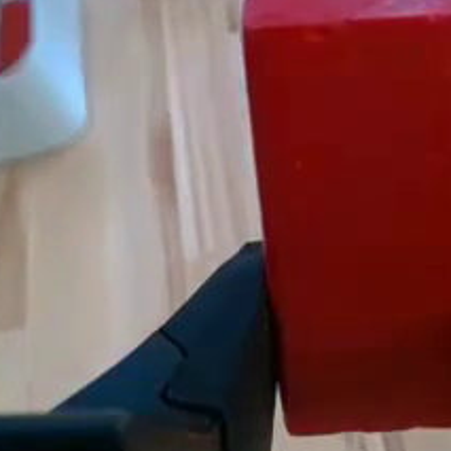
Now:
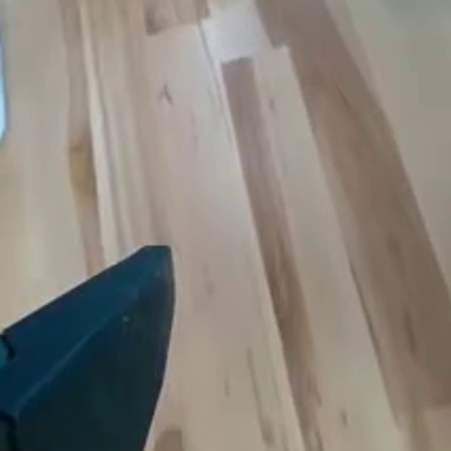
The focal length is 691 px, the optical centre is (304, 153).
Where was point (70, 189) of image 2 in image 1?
[151, 180]
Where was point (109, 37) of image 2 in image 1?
[190, 33]
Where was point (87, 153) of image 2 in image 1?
[168, 145]
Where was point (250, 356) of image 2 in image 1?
hidden
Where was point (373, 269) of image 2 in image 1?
out of view
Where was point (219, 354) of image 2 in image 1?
hidden
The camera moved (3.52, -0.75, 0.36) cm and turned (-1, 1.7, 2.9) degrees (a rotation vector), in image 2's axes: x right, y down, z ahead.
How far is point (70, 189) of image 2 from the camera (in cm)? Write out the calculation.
Match in image 1: (151, 180)
Lens distortion: small
With the camera's turn undone = (151, 180) rotated by (1, -1.7, -2.9) degrees = (131, 176)
Parallax in x = 131 - 70 = 61 px
Pixels from centre = 131 - 304 = -173 px
Depth = (focal length * move right - pixels from centre * move ahead) / parallax = (691 * 3.52 - (-173) * 0.36) / 61 = (2432.32 - (-62.28)) / 61 = 2494.6 / 61 = 40.9 cm
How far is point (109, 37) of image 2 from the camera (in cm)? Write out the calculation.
Match in image 1: (190, 33)
Lens distortion: small
With the camera's turn undone = (190, 33) rotated by (1, -1.7, -2.9) degrees = (162, 26)
Parallax in x = 162 - 109 = 53 px
Pixels from centre = 162 - 304 = -142 px
Depth = (focal length * move right - pixels from centre * move ahead) / parallax = (691 * 3.52 - (-142) * 0.36) / 53 = (2432.32 - (-51.12)) / 53 = 2483.44 / 53 = 46.9 cm
